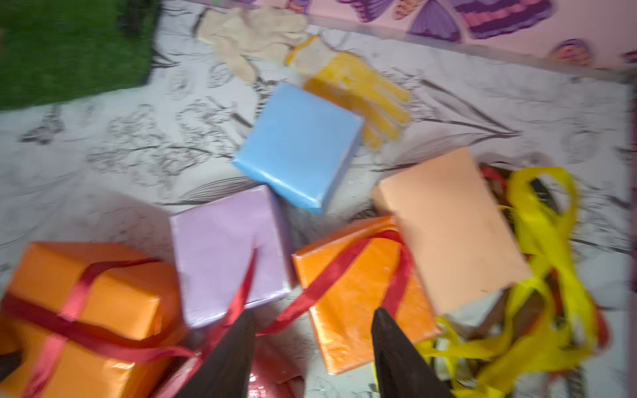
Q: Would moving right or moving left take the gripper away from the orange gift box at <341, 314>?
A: left
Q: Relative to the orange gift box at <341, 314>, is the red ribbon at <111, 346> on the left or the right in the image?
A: left
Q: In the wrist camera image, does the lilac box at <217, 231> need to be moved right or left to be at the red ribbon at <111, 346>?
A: left
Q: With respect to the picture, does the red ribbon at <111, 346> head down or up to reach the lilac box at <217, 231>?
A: up
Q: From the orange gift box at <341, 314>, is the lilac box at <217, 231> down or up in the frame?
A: up
